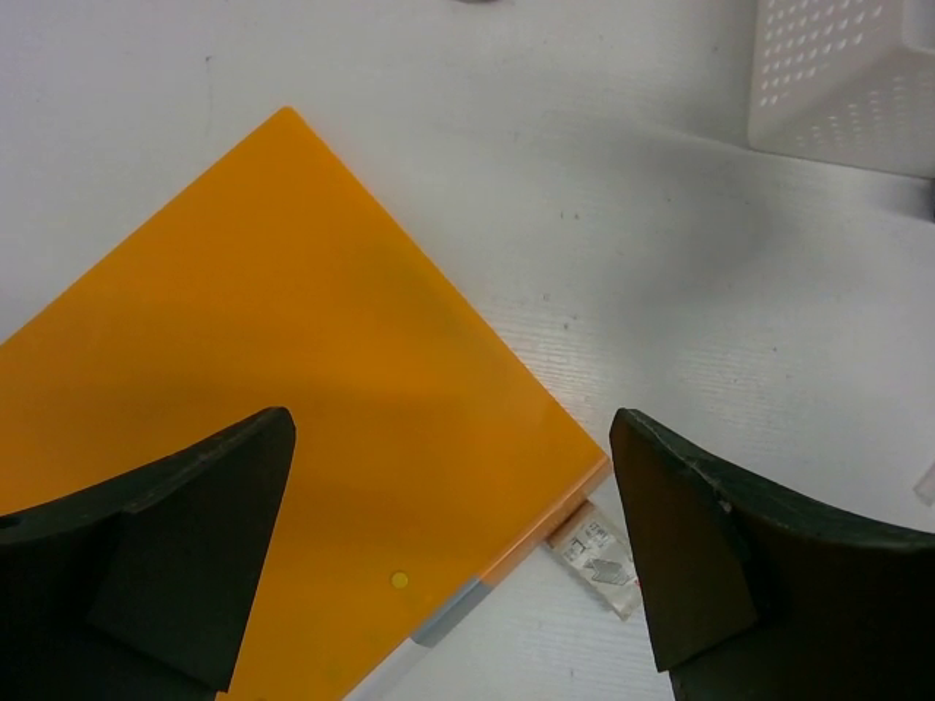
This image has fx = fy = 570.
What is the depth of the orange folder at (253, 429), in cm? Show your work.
Real size ~ 23.7 cm
Opposite edges: (101, 261), (436, 631)
Apparent size = sqrt((436 - 101)**2 + (631 - 261)**2) = 499 px
Distance from the camera = focal length * real size / apparent size = 570 * 23.7 / 499 = 27.1 cm
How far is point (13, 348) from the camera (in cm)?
26.2
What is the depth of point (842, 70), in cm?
24.1
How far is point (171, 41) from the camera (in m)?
0.281
